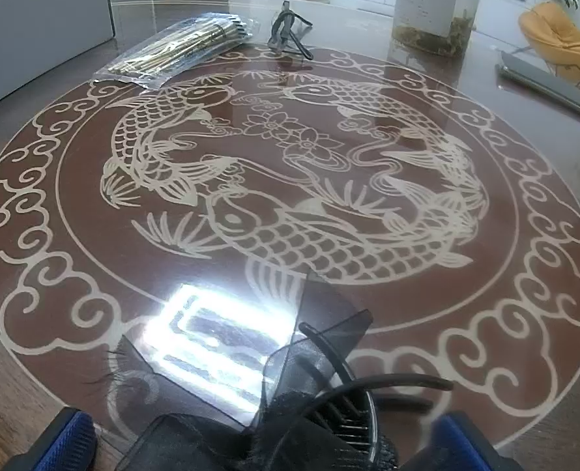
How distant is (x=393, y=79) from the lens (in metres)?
0.286

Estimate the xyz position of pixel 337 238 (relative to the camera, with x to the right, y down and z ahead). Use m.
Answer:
(0.018, 0.001, 0.151)

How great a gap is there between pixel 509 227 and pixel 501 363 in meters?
0.074

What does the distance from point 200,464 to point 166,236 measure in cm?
9.1

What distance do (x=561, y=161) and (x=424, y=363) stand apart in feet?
0.685

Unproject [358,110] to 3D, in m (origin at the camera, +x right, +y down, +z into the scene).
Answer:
(0.042, -0.077, 0.236)

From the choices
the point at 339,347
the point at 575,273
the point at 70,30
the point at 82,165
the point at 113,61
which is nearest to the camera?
the point at 339,347

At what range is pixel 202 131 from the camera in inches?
8.26

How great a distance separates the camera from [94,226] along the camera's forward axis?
0.151 metres

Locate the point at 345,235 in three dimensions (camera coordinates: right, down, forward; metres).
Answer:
(0.021, 0.000, 0.153)

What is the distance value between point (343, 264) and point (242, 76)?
0.191 m

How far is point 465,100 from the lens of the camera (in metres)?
0.274

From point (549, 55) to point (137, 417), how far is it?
1.977 m

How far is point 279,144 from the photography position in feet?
0.652

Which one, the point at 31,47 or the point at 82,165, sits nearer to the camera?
the point at 82,165

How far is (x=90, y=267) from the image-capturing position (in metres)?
0.135

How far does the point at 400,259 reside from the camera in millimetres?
146

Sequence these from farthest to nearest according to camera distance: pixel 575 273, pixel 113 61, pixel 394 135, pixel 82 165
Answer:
pixel 113 61 > pixel 394 135 > pixel 82 165 > pixel 575 273

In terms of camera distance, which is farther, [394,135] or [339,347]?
[394,135]

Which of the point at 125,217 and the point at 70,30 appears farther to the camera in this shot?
the point at 70,30

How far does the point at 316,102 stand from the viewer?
0.242 metres

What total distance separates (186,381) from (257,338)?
2.5cm

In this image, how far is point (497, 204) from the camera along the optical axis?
0.583 ft
